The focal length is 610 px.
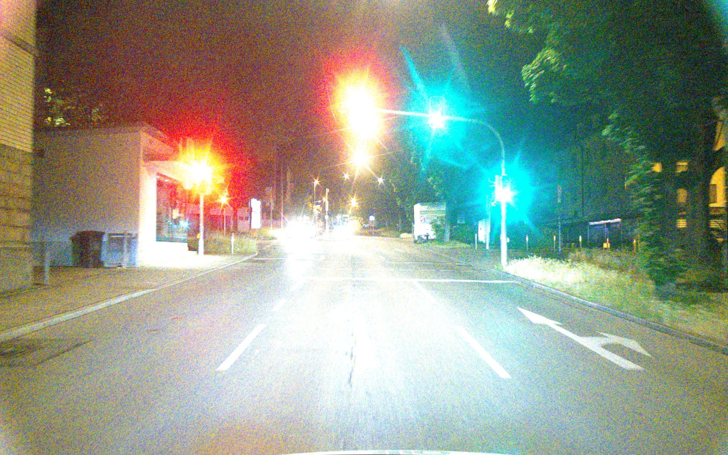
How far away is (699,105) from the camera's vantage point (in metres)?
10.1

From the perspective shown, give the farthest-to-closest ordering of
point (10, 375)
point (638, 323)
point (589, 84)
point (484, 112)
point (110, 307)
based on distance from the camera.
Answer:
1. point (484, 112)
2. point (589, 84)
3. point (110, 307)
4. point (638, 323)
5. point (10, 375)

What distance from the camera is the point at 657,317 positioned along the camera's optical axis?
9.69m

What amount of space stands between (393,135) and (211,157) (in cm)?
2921

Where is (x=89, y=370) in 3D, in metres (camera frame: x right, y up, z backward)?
(-2.87, -1.43, -6.26)

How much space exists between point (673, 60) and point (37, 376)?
31.3 feet

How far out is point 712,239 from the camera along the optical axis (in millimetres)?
19185

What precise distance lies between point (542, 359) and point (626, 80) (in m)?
6.96

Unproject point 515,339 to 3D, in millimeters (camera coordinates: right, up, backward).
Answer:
(2004, -1507, -8406)

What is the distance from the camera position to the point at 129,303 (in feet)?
37.6

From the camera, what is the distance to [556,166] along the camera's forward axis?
5704 cm

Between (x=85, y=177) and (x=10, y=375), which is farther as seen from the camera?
(x=85, y=177)

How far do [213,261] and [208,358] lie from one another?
1625cm

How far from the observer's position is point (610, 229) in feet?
151

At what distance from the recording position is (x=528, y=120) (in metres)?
40.9

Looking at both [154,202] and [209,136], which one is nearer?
[154,202]

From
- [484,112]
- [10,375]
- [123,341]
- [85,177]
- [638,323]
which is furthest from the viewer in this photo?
[484,112]

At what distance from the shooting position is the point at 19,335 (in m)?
7.82

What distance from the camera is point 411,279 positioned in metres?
16.9

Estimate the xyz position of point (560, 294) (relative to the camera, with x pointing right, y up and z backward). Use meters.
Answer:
(4.29, -1.53, -13.81)

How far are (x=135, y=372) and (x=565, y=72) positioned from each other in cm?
982

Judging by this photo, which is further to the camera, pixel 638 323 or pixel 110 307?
pixel 110 307

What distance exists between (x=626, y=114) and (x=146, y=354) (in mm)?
9460
